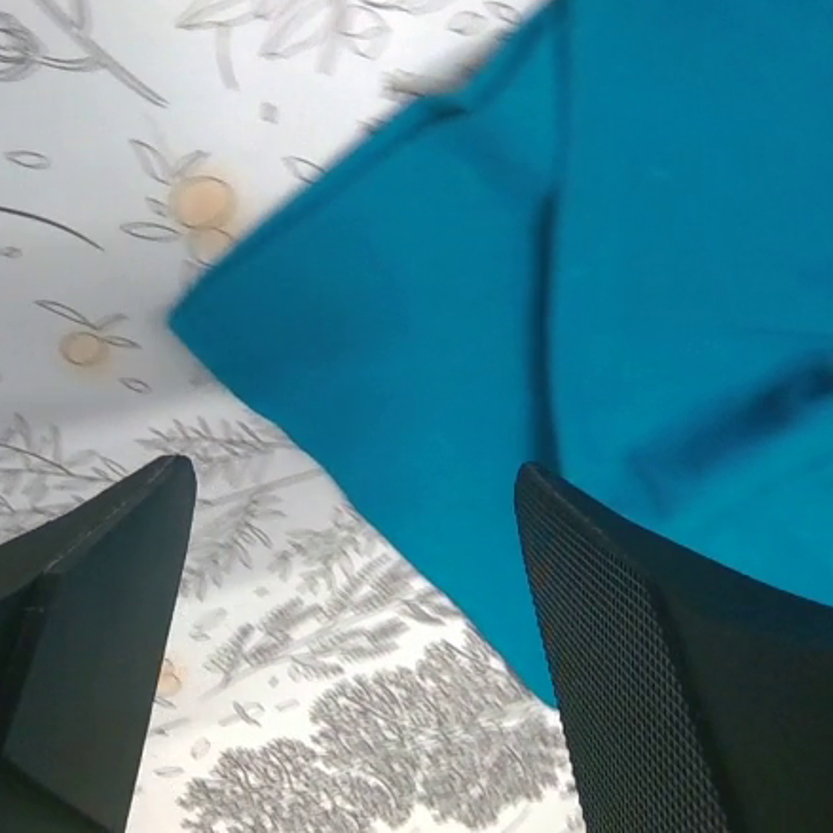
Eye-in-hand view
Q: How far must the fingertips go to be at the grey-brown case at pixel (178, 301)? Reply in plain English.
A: I can't tell, because I don't see any grey-brown case.
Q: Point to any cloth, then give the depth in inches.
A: (714, 207), 7.6 in
